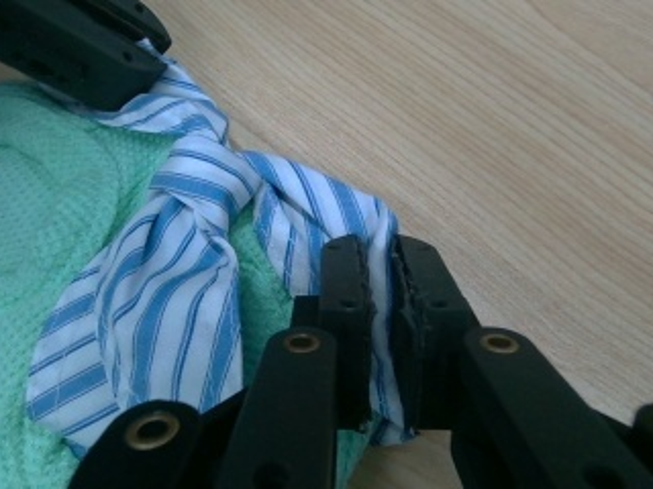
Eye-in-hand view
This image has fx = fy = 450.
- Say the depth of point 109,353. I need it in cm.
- Close to 8.9 centimeters.
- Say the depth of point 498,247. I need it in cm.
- Close to 11.3 centimeters.
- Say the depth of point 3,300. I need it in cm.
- Close to 11.8 centimeters.
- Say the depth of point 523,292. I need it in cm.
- Close to 10.9 centimeters.
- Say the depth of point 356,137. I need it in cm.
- Close to 12.9 centimeters.
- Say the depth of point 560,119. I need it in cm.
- Close to 12.4 centimeters.
